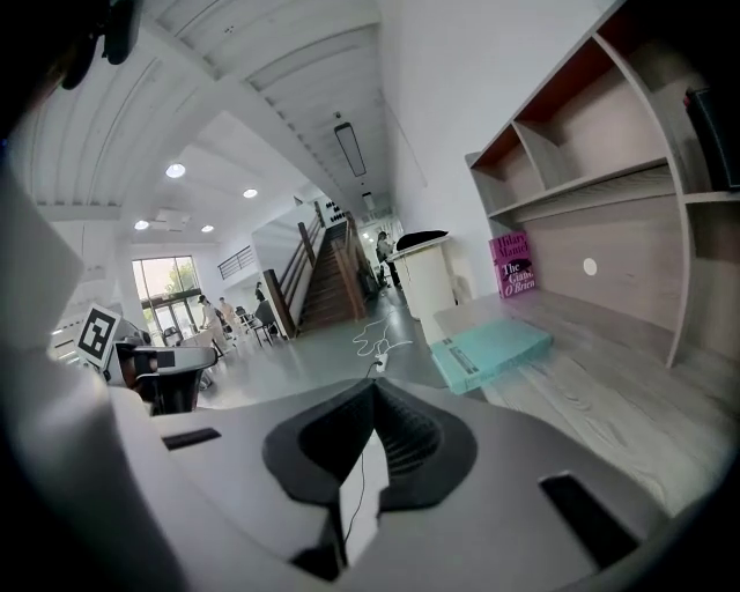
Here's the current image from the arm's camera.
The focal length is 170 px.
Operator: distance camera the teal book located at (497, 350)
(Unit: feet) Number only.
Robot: 1.1
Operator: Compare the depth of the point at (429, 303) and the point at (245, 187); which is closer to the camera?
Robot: point at (429, 303)
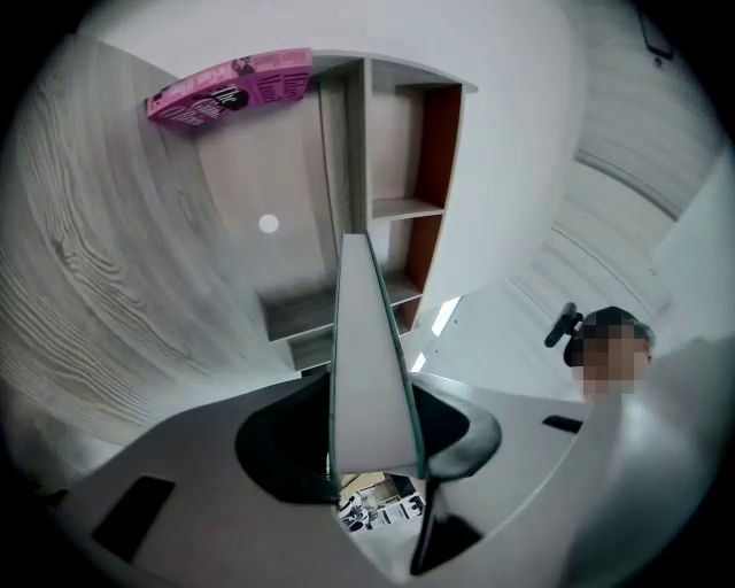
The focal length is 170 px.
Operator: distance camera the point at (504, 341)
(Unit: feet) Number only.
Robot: 6.4
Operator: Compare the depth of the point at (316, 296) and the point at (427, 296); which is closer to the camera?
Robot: point at (316, 296)
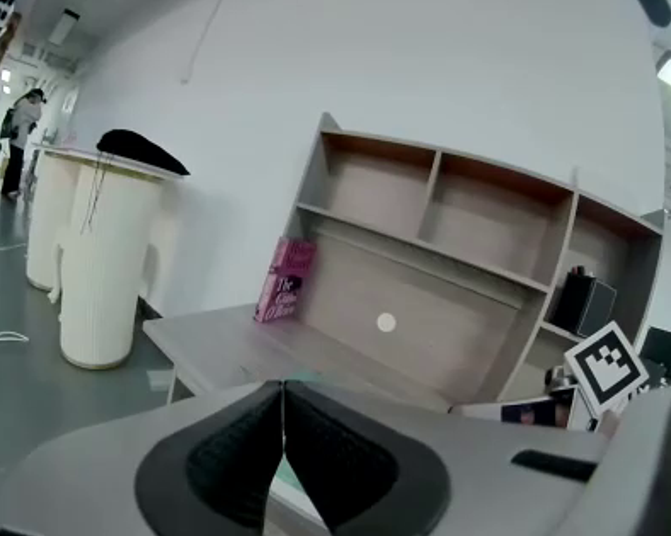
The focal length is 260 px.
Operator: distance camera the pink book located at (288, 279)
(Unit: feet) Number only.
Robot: 2.3
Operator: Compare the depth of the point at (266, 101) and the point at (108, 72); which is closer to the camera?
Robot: point at (266, 101)
